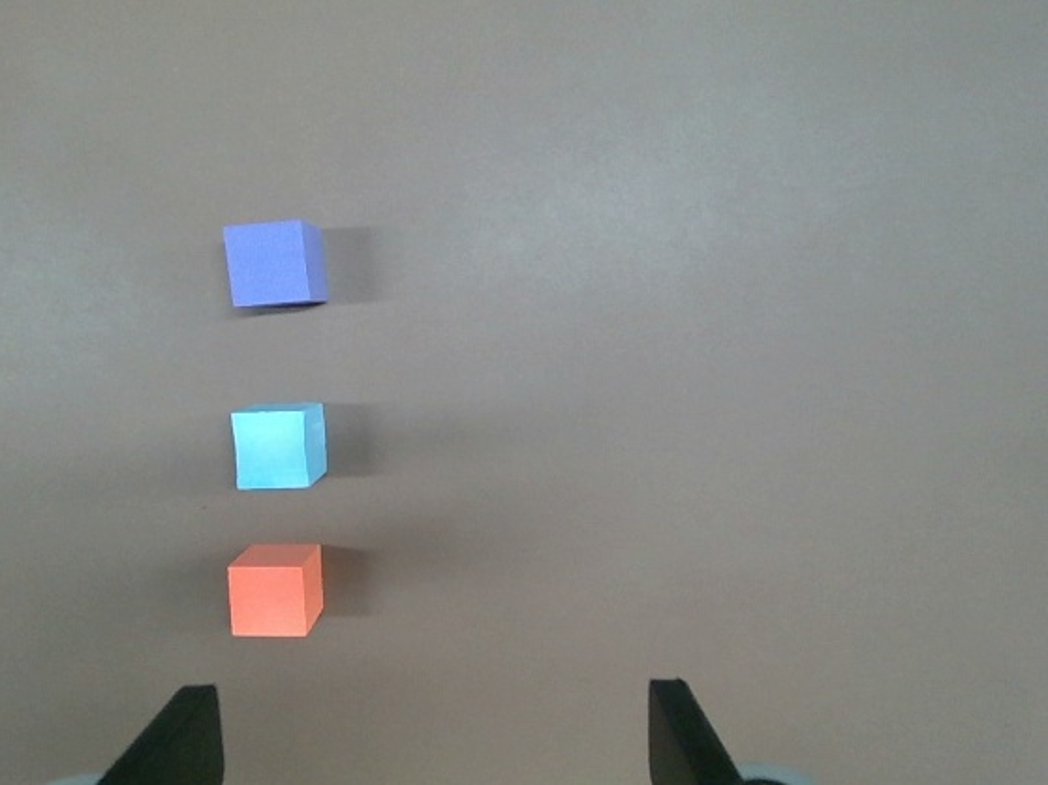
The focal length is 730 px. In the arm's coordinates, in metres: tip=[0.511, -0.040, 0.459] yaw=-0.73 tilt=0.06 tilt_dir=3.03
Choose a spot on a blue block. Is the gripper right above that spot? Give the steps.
Blue block: at (280, 440)
Where the gripper would land: (491, 418)
Error right in the image ≈ -0.160 m
Error up in the image ≈ -0.007 m
Image right, in the arm's axes = (cos(yaw), sin(yaw)) = (cos(-0.73), sin(-0.73)) = (0.745, -0.667)
Image up, in the arm's axes = (-sin(yaw), cos(yaw)) = (0.667, 0.745)
Move = error right · image right + error up · image up = -0.160 · (0.745, -0.667) + (-0.007) · (0.667, 0.745) = (-0.124, 0.102) m
New position = tip + move = (0.511, -0.040) + (-0.124, 0.102) = (0.387, 0.062) m
Distance to move = √((-0.124)² + 0.102²) = 0.161 m
Lined up (within 0.02 m)? 0.161 ≥ 0.02, so no
